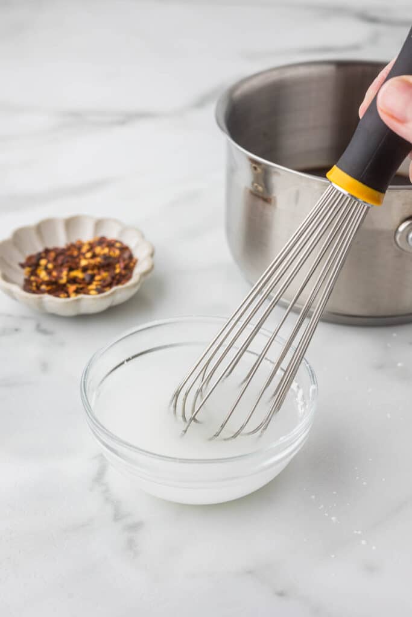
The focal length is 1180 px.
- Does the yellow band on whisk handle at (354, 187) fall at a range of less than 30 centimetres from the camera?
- No
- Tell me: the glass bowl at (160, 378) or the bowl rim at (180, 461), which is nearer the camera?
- The bowl rim
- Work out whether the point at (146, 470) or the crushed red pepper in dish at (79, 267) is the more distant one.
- The crushed red pepper in dish at (79, 267)
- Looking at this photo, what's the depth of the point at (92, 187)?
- Approx. 88.8 centimetres
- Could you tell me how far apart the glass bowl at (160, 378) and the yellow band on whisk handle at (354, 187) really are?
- Approx. 15.7 centimetres
